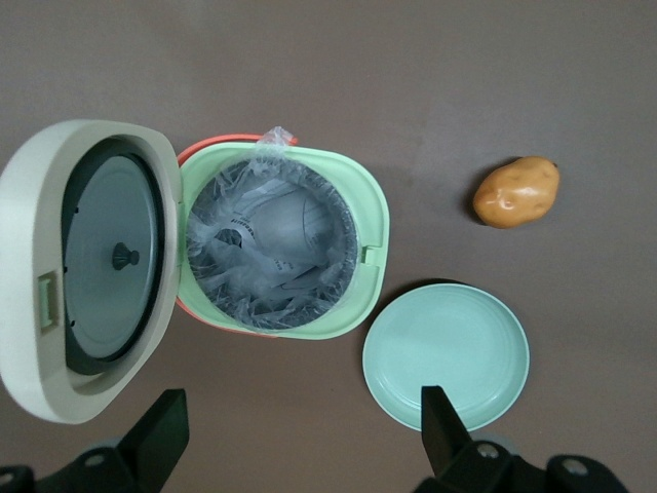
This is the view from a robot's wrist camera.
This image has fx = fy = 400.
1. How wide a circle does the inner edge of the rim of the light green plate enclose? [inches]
Around 7 inches.
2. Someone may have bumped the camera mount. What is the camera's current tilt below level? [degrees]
Around 78°.
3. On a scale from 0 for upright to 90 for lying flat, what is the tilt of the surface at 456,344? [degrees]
Around 88°.
